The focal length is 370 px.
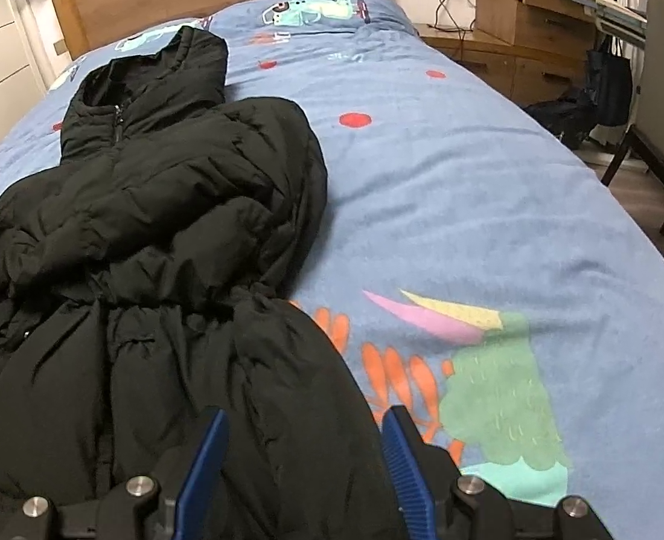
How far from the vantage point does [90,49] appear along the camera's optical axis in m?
1.305

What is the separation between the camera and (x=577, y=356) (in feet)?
0.702

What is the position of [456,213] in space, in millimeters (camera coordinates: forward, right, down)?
(319, 111, -52)

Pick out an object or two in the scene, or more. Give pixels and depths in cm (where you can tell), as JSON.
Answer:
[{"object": "wooden dresser", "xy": [521, 0]}, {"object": "long black quilted hooded coat", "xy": [166, 285], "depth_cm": 21.6}]

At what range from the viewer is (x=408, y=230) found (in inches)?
12.08

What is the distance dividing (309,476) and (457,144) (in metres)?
0.399

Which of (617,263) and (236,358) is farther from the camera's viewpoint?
(617,263)

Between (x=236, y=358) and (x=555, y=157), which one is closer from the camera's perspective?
(x=236, y=358)

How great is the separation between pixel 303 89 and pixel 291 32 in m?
0.621

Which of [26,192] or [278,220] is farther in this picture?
[26,192]

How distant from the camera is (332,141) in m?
0.434

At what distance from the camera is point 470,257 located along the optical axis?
10.90 inches

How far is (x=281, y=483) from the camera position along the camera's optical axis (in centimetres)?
13.8

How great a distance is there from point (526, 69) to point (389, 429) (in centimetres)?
177.6

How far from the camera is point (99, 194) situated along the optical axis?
256mm

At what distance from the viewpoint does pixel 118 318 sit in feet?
0.720

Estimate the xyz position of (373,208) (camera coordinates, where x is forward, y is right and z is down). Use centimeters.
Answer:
(33.3, 3.8, -5.6)

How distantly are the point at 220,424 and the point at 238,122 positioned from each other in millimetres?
272
